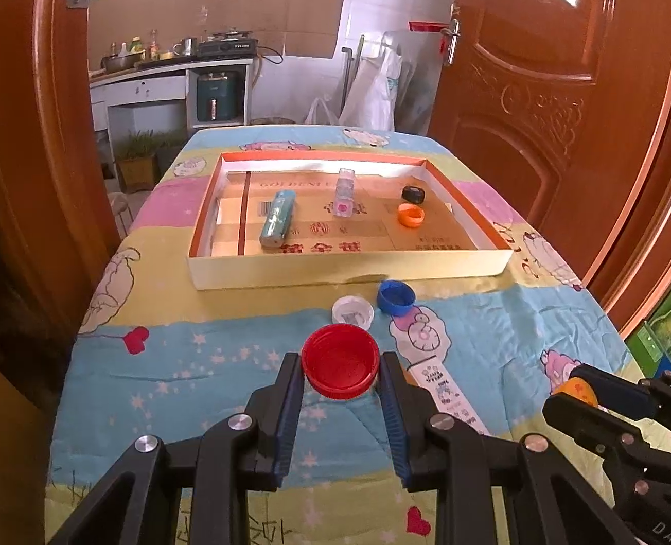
distance from the counter at [165, 70] to the surface at [590, 336] is roughly 72.0 inches
Seen from the camera, the dark green appliance at [215, 98] lies further off than the counter at [165, 70] by about 11.2 inches.
Along the camera's viewing axis, the gas stove at [227, 45] is 47.5 inches out.
Checking the surface at [96, 209] against the surface at [262, 176], the farther from the camera turns out to be the surface at [262, 176].
